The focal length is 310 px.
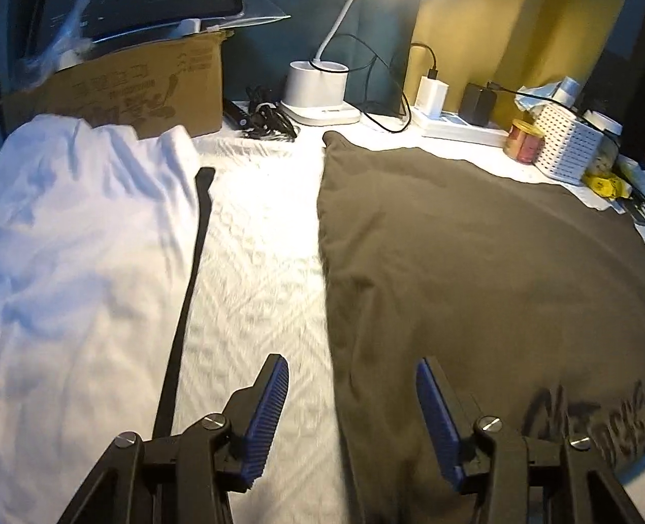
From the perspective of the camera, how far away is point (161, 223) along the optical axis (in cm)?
20.6

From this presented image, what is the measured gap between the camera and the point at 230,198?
262 mm

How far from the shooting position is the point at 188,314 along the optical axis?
0.179 meters

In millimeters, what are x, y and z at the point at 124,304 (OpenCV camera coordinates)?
(-118, 23, 157)

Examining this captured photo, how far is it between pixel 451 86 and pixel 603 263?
0.353 m

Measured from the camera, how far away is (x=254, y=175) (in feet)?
0.946

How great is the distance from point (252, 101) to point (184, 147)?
0.222 m

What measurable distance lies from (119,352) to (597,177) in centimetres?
68.8

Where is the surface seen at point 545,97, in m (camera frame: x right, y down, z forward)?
(0.361, -0.287, 0.369)

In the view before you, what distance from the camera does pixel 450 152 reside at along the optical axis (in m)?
0.394

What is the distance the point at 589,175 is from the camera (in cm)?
40.0

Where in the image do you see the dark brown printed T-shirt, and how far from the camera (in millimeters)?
[483,273], 226 millimeters

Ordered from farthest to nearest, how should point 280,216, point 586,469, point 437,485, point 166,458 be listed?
point 280,216 → point 437,485 → point 166,458 → point 586,469

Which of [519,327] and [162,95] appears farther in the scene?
[162,95]

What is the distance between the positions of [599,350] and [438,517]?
0.202 metres

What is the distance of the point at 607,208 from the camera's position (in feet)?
1.129

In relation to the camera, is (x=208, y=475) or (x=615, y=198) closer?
(x=208, y=475)

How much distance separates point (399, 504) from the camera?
0.351 feet
